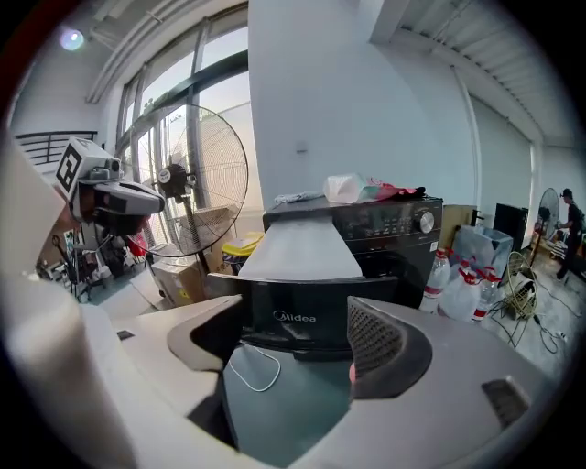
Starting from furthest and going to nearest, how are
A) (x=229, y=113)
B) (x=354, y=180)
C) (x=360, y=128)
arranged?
1. (x=229, y=113)
2. (x=360, y=128)
3. (x=354, y=180)

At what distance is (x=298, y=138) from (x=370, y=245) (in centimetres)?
99.9

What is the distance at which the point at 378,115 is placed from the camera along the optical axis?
0.814 metres

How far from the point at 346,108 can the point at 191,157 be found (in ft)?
3.778

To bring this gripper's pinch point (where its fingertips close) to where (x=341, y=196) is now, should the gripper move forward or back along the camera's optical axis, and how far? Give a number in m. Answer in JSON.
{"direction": "forward", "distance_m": 0.291}

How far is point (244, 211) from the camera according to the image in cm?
155.7

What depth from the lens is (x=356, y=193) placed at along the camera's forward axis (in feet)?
1.134

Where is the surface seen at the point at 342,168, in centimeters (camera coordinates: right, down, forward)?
(39.8, -51.1, 100.3)

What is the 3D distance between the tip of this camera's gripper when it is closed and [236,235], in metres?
1.496

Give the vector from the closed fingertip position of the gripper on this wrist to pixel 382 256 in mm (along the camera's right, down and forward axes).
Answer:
(279, 18, 269)

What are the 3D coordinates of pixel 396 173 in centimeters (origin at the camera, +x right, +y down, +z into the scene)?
(86.8, -49.2, 94.2)

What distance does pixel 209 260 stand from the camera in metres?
1.091

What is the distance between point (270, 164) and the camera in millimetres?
1063

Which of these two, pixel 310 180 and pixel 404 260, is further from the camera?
pixel 310 180

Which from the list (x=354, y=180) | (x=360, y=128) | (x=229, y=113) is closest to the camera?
(x=354, y=180)

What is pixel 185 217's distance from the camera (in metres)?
0.651

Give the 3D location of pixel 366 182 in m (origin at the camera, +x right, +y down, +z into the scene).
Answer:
(0.199, -0.134, 0.335)

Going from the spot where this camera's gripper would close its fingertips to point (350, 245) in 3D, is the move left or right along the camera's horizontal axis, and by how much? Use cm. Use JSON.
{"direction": "right", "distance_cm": 17.2}

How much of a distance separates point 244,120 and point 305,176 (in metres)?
1.030

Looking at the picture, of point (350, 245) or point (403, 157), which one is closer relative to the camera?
point (350, 245)

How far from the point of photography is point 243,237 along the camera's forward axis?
1.178 m

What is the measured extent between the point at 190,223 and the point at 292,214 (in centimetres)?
62.5

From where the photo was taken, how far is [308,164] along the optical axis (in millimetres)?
1030

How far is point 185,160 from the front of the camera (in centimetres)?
55.0

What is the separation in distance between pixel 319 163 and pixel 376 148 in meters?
0.493

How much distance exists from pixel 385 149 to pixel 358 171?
312 millimetres

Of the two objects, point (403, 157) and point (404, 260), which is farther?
point (403, 157)
